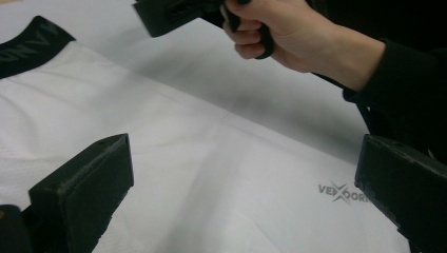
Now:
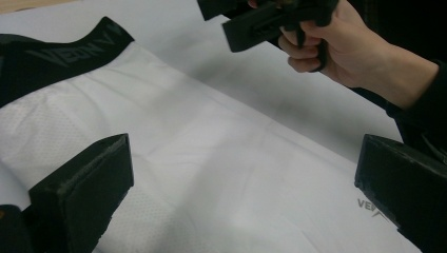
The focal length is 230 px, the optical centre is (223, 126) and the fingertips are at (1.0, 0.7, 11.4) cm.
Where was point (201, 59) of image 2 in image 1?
[150, 55]
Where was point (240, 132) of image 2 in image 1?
[193, 126]
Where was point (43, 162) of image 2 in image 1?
out of view
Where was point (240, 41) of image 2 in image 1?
[158, 24]
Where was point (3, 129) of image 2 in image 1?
out of view
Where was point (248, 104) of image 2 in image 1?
[202, 98]
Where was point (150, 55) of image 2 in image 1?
[93, 54]
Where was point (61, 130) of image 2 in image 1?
out of view
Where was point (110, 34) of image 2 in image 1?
[44, 34]
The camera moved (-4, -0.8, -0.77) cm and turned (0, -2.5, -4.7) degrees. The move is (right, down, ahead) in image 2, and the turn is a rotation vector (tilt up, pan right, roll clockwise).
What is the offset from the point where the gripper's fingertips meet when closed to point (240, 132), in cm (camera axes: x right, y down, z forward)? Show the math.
In image 1: (193, 126)
Lens distortion: small
Corrected for the turn = (193, 126) rotated by (0, 2.5, 4.7) degrees = (203, 124)
Disparity in x = 203 - 240 = -37 px
Pixels from centre = 203 - 223 = -20 px
Depth = (focal length · move right - pixels from centre · move ahead) / disparity = (230 · (-4) - (-20) · (-0.77)) / (-37) = (-920 - 15.4) / (-37) = -935.4 / (-37) = 25.3 cm
Right of the camera = (x - centre x) · depth / focal length = (240 - 223) · 25.3 / 230 = 1.9 cm
Down from the camera = (y - centre y) · depth / focal length = (132 - 126) · 25.3 / 230 = 0.7 cm
Offset = (right, down, depth) - fingertips = (1.9, 0.7, 25.3) - (1.0, 0.7, 11.4) = (0.9, 0.0, 13.9) cm
Between the fingers? no
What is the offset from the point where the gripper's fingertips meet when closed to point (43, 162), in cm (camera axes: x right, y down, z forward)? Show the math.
In image 1: out of view, so can't triangulate
Depth by eye ≈ 14.9 cm
Right of the camera ≈ -11.8 cm
Down from the camera ≈ 2.4 cm
Offset = (right, down, depth) - fingertips = (-11.8, 2.4, 14.9) - (1.0, 0.7, 11.4) = (-12.8, 1.7, 3.5) cm
Between the fingers? no
